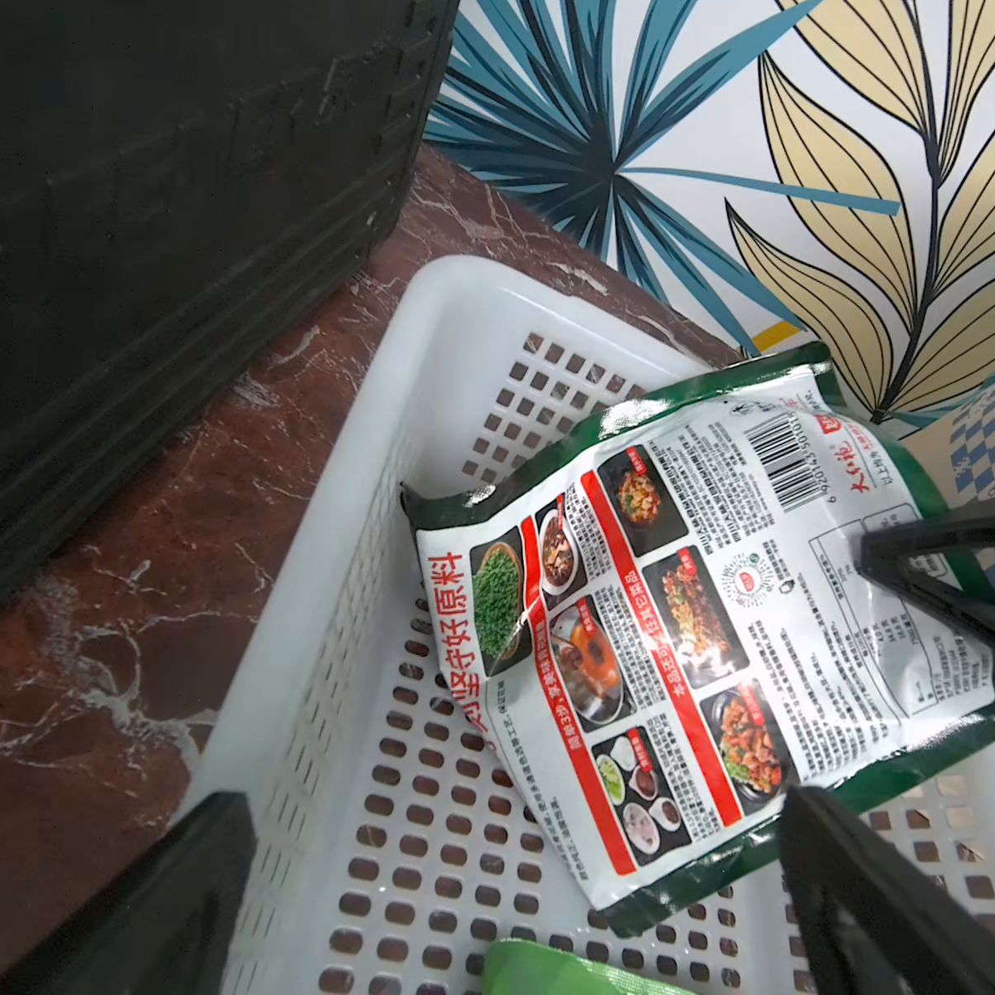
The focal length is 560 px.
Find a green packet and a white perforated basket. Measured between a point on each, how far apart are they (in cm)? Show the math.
Green packet: at (678, 661), depth: about 20.7 cm
White perforated basket: at (408, 865), depth: about 19.8 cm
Difference across the image: about 11.8 cm
Depth difference = 20.7 - 19.8 = 0.9 cm
Straight-line distance = sqrt(difference across the image^2 + depth difference^2) = sqrt(11.8^2 + 0.9^2) = 11.8 cm
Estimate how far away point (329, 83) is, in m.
0.19
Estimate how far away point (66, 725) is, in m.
0.18
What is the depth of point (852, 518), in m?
0.21
